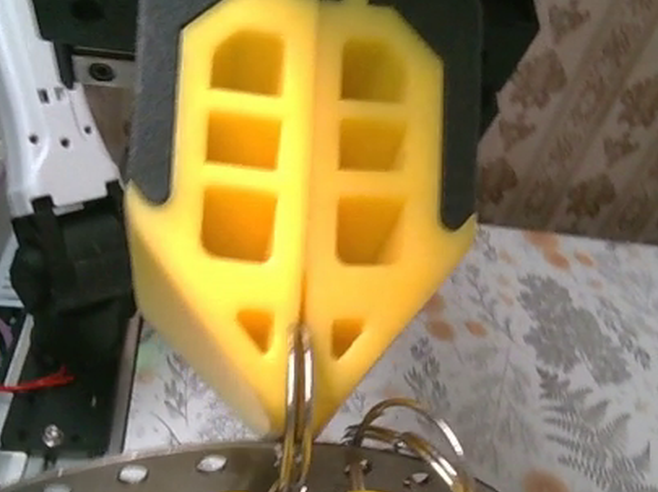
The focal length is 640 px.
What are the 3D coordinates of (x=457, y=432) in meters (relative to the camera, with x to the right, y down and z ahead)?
(0.104, 0.152, 0.515)

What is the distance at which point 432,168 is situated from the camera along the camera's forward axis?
0.095 meters

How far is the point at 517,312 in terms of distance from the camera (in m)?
0.656

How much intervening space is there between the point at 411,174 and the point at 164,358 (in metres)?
0.446

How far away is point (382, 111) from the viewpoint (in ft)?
0.312

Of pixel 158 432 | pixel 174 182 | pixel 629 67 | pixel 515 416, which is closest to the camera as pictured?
pixel 174 182

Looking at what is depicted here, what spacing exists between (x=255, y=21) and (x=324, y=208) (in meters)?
0.029

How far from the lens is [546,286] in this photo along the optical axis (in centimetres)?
70.4

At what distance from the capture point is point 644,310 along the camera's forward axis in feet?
2.328

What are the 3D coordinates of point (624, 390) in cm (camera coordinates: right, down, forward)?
(27.6, 13.6, 60.1)

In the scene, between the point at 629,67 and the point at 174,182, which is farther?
the point at 629,67

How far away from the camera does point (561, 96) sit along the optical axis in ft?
2.503

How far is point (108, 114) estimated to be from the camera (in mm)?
701

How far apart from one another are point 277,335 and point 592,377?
1.932 feet

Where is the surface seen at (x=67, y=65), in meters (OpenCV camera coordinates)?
(-0.059, -0.040, 0.141)

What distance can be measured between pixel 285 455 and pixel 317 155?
4.3 cm

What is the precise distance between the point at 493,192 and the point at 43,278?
1.978 feet

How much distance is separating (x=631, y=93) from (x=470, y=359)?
404mm

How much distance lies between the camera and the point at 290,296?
0.285 feet

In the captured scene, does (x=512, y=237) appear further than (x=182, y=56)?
Yes

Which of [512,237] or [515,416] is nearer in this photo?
[515,416]

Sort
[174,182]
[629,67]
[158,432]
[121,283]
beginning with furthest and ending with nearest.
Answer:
1. [629,67]
2. [158,432]
3. [121,283]
4. [174,182]

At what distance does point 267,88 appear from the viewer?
0.099 m
